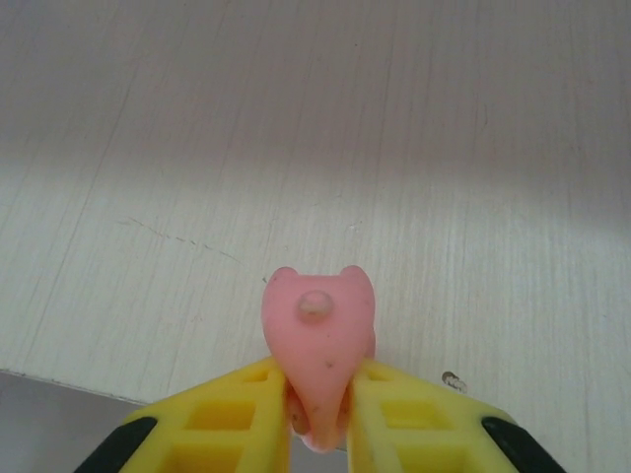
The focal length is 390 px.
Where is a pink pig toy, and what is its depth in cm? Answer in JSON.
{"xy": [317, 325], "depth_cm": 7.6}
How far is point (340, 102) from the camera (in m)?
0.14
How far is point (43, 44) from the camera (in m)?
0.19
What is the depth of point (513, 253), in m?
0.11
